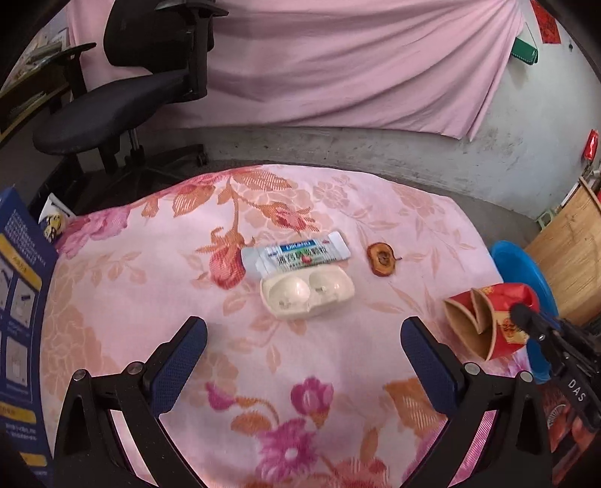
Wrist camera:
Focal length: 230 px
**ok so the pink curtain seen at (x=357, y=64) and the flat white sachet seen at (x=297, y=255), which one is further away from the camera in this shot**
pink curtain

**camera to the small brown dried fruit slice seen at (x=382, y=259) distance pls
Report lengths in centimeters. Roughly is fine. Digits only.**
18

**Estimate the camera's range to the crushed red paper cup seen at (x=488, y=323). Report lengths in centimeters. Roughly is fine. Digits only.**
12

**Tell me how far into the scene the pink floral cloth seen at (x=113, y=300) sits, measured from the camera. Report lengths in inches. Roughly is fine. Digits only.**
4

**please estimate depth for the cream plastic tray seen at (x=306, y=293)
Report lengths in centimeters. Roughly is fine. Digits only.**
13

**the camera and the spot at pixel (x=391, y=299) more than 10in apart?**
no

